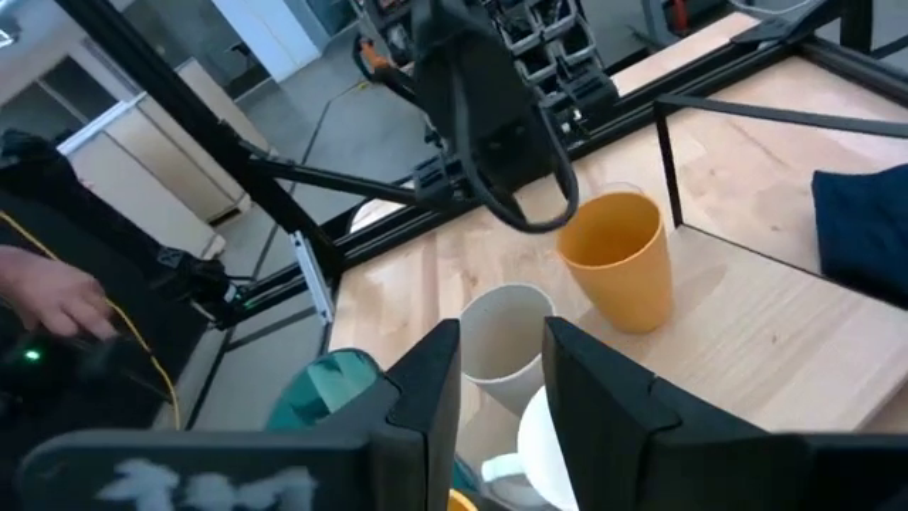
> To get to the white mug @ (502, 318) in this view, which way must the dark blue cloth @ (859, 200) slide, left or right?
Left
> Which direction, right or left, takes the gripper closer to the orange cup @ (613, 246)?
Right
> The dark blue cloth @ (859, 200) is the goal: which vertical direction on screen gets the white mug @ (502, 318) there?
Up
